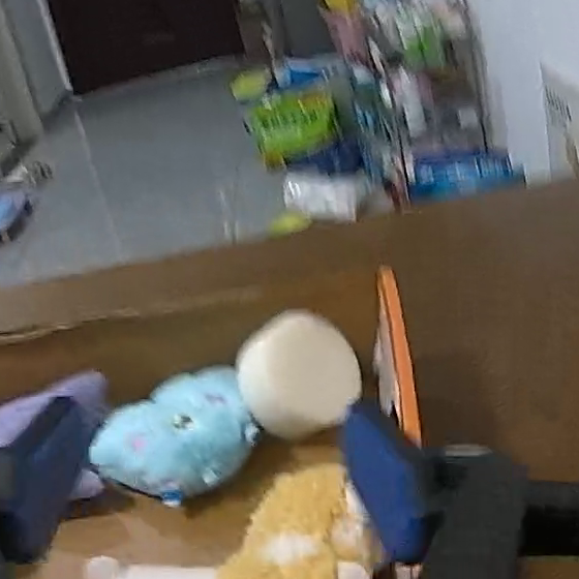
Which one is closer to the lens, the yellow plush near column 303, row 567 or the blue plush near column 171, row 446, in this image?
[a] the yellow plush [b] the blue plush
a
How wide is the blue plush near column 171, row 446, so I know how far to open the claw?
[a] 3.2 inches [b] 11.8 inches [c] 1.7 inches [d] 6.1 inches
a
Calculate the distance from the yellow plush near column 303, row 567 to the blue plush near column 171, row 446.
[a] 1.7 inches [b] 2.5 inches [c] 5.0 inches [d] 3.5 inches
c
